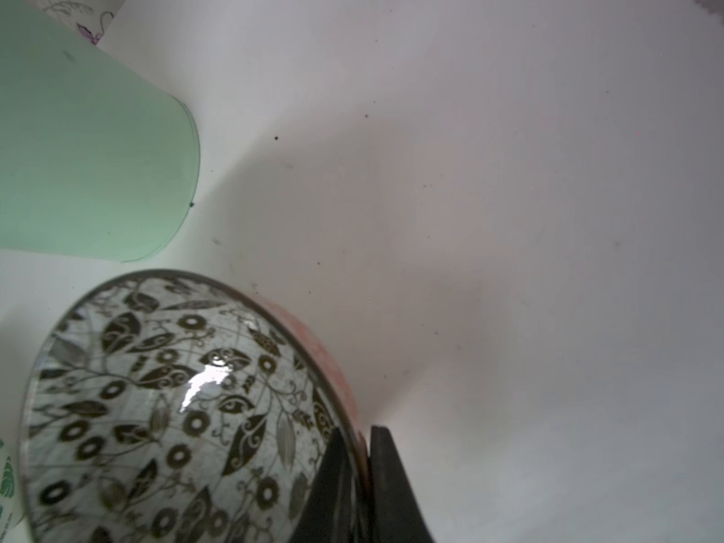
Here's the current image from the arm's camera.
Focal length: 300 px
In terms of distance to the camera, between point (228,261) and point (81,469) the larger belongs to point (228,261).
The black-and-white bowl at (180,399) lies at roughly 4.9 in from the camera.
The depth of point (679,86) is 3.9 in.
Of point (72,376) and point (321,478), the one farther from the camera is point (72,376).
The estimated distance from point (321,478) to the black-and-white bowl at (180,399) is 3.4 in.
Point (265,260) is at a depth of 6.1 in.
Measured from the camera, point (347,282) is 5.4 in away.
distance from point (347,282) to point (265,260) is roughly 1.8 in
